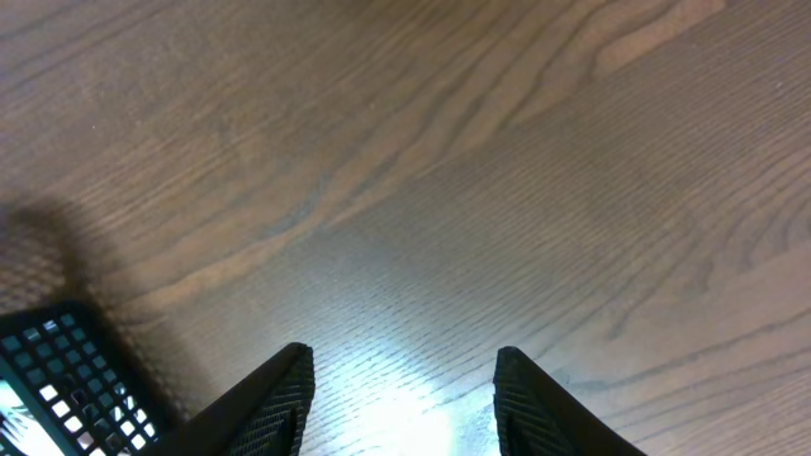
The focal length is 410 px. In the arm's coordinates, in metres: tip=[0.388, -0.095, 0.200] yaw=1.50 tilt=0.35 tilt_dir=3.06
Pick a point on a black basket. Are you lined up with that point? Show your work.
Black basket: at (69, 371)
Going straight down, the gripper lands at: (401, 252)
Offset right in the image ≈ -0.216 m
Offset up in the image ≈ -0.073 m
Image right, in the arm's axes = (cos(yaw), sin(yaw)) = (cos(1.50), sin(1.50)) = (0.071, 0.997)
Image up, in the arm's axes = (-sin(yaw), cos(yaw)) = (-0.997, 0.071)
Move = offset right * image right + offset up * image up = -0.216 * (0.071, 0.997) + (-0.073) * (-0.997, 0.071) = (0.057, -0.221) m
Goal = tip + move = (0.388, -0.095) + (0.057, -0.221) = (0.445, -0.316) m
Distance to move = sqrt(0.057^2 + (-0.221)^2) = 0.228 m
Lined up (within 0.02 m)? 0.228 >= 0.02, so no
